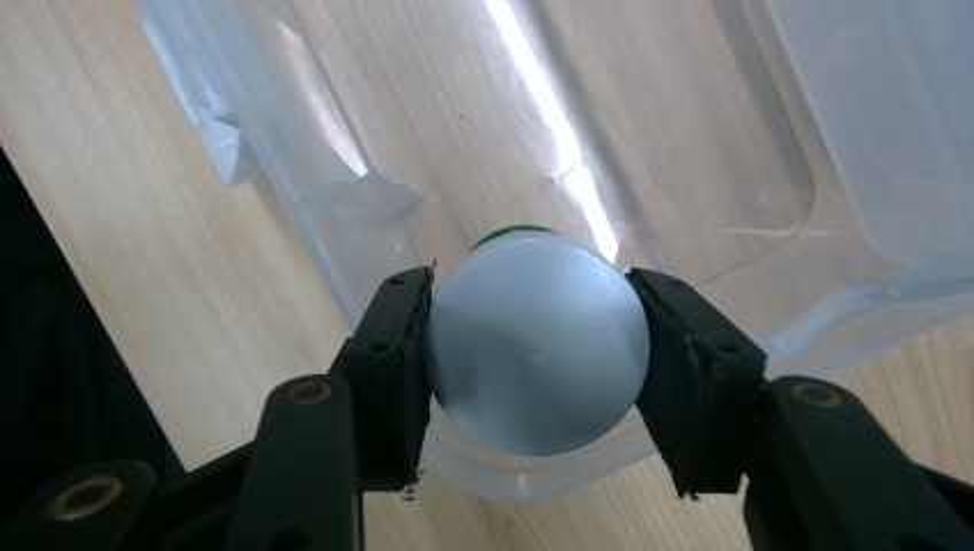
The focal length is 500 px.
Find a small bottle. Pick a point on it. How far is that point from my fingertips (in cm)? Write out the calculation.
Where the fingertips would meet: at (525, 304), depth ~ 11.2 cm
Small bottle: at (531, 340), depth ~ 8.4 cm
Ahead = object depth - fingertip depth = 8.4 - 11.2 = -2.8 cm
Right of the fingertips ~ -0.1 cm
Down from the fingertips ~ 0.5 cm
Straight-line distance = sqrt(ahead**2 + right**2 + down**2) = sqrt((-2.8)**2 + (-0.1)**2 + 0.5**2) = 2.8 cm
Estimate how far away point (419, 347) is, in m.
0.083
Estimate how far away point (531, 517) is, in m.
0.241
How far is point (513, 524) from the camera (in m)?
0.242
